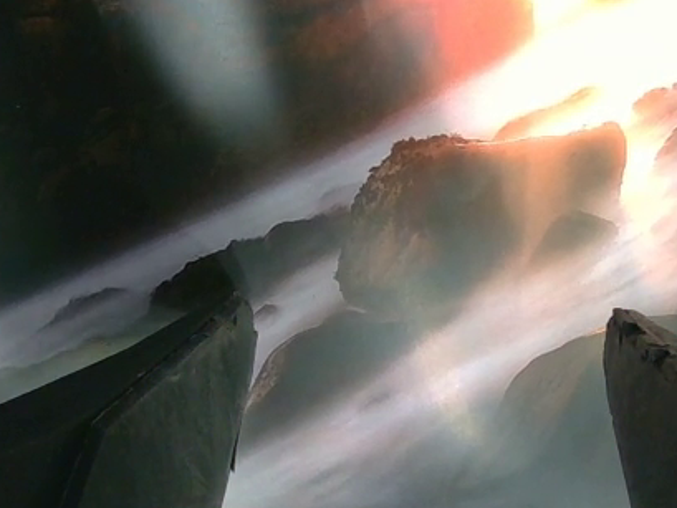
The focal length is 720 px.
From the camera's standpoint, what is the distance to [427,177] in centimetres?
15.6

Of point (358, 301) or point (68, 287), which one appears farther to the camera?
point (358, 301)

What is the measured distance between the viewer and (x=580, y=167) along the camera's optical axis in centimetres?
16.9

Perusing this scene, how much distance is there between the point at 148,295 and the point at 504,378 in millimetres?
99

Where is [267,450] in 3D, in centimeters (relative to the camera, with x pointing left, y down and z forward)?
(1.7, 4.8, 18.1)

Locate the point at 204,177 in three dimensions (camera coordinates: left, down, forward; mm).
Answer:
(25, -15, 141)

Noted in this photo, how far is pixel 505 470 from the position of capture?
0.217 meters

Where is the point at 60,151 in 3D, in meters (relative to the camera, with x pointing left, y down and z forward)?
(0.047, -0.018, 0.131)

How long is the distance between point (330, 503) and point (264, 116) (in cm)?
11.1

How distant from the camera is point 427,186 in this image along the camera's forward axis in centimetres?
15.7

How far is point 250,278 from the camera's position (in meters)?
0.155

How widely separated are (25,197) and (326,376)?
0.077 metres

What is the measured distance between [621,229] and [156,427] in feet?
0.431

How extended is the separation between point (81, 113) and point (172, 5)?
0.024 metres

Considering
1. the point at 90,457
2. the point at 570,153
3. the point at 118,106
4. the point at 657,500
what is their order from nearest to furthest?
the point at 90,457, the point at 657,500, the point at 118,106, the point at 570,153

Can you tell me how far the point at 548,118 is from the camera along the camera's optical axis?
0.159 m

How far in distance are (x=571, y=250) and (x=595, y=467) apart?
9.4cm

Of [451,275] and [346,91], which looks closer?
[346,91]

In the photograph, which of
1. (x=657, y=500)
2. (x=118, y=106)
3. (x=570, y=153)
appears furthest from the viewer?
(x=570, y=153)

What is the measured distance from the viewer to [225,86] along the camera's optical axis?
0.439 ft

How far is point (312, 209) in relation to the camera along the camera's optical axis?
151mm

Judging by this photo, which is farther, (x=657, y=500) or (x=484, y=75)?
(x=484, y=75)

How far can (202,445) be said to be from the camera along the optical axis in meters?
0.125
